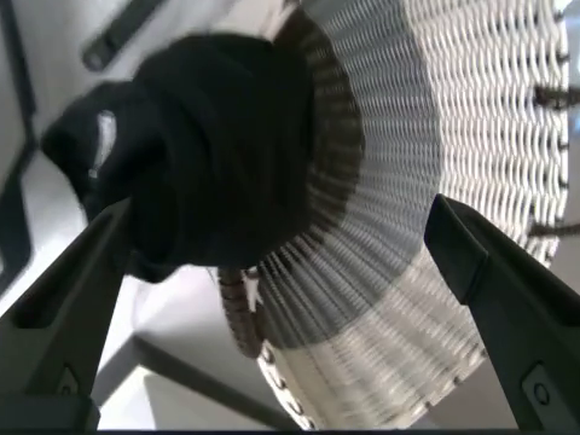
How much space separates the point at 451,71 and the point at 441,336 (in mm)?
287

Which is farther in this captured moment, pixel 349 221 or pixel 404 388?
pixel 349 221

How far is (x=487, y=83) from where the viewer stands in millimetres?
389

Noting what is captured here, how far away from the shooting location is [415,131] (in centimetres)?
49.9

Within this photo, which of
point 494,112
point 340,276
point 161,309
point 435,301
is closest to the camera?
point 494,112

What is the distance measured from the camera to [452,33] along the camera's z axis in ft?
1.270

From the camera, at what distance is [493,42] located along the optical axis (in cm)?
36.1

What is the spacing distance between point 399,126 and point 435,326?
0.249m

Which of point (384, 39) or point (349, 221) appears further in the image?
point (349, 221)

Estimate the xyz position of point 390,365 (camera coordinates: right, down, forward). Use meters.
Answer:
(0.118, 0.176, 0.480)

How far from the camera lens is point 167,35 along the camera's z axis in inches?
22.30

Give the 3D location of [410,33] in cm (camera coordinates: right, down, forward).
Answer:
(12.4, -19.2, 42.2)

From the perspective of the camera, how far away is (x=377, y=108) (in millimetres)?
534

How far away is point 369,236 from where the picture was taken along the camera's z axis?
23.10 inches

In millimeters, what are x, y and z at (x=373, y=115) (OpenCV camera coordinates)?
(112, -138, 548)

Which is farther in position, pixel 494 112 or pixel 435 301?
pixel 435 301

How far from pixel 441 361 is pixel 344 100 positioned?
0.358 metres

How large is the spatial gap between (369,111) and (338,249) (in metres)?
0.206

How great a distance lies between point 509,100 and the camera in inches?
14.94

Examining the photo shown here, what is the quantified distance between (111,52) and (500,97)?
47.8 cm

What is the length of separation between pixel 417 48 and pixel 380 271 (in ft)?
0.926

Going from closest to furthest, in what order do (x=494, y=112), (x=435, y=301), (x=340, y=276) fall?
1. (x=494, y=112)
2. (x=435, y=301)
3. (x=340, y=276)

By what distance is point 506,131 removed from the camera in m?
0.396
